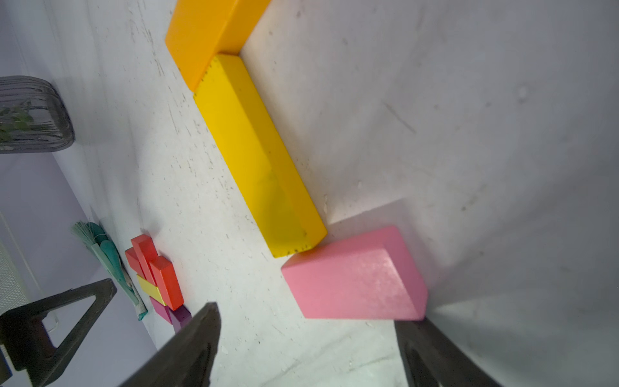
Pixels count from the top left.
the spot at pixel column 182, row 56 camera distance	11 cm
the spot at pixel column 387, row 366 depth	11 cm
the spot at pixel column 295, row 328 depth beyond the spot at pixel column 313, row 271	5 cm
direct distance the spot at pixel column 514, row 190–the spot at pixel column 182, row 56	14 cm
farther from viewpoint the spot at pixel column 514, row 190 vs the spot at pixel column 151, row 258	The spot at pixel column 151, row 258
depth to the spot at pixel column 150, row 289	31 cm
